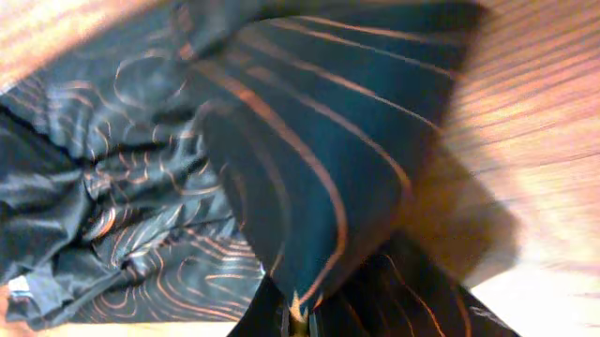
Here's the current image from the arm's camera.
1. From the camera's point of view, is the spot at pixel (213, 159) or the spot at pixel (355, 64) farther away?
the spot at pixel (213, 159)
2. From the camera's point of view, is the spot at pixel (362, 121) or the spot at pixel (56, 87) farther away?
the spot at pixel (56, 87)
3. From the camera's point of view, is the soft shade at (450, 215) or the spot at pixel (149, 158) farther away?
the spot at pixel (149, 158)
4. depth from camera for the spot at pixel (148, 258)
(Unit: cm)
about 26.6 centimetres
